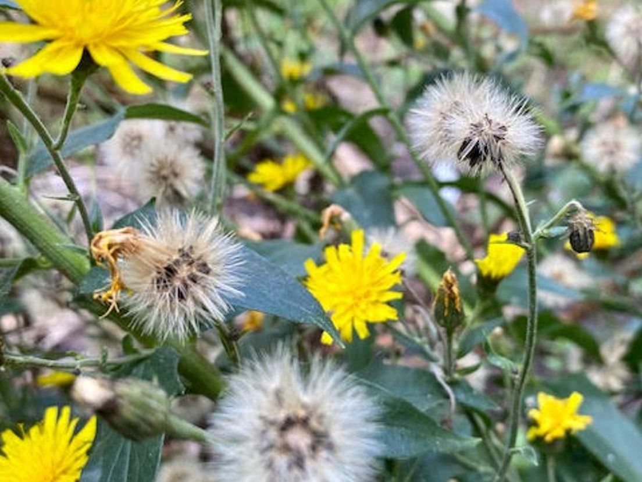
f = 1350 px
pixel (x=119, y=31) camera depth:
8.3 in.
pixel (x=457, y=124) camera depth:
8.6 in.
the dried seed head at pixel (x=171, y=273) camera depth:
8.4 in.
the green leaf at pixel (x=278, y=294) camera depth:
8.6 in.
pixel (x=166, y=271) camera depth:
8.3 in.
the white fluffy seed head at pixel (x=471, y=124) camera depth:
8.5 in.
